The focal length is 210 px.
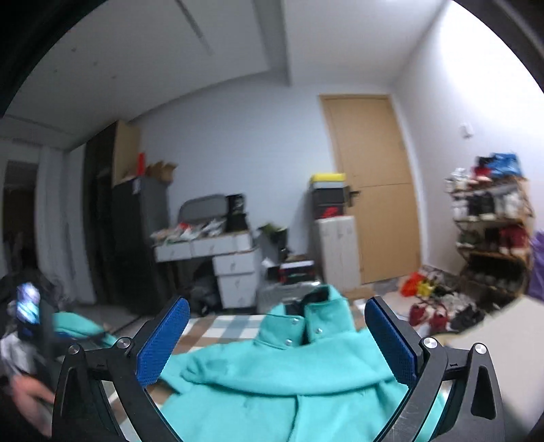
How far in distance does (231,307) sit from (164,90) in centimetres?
251.3

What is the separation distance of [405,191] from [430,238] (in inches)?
24.32

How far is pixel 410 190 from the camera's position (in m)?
2.052

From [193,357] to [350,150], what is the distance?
90.56 inches

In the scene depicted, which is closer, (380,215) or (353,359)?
(353,359)

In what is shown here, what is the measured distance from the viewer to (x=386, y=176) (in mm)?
2069

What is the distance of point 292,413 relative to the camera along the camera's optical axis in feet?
0.850

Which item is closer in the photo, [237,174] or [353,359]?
[353,359]

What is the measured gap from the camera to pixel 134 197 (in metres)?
1.708

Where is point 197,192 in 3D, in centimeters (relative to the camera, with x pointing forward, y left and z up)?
(219.1, 90.7, 48.6)

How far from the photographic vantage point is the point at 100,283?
77.27 inches

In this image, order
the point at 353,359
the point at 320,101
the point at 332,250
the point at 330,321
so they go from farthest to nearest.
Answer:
the point at 320,101, the point at 332,250, the point at 330,321, the point at 353,359

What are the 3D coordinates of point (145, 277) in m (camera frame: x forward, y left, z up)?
(1.747, 1.316, -0.409)

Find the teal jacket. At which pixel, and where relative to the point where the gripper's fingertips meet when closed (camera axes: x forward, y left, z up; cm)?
(272, 381), offset (22.0, 1.3, -25.5)

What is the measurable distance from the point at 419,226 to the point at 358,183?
92.0 centimetres

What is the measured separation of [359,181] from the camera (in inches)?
82.34

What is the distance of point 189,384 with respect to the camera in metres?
0.334

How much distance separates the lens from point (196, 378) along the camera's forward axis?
35.2 centimetres
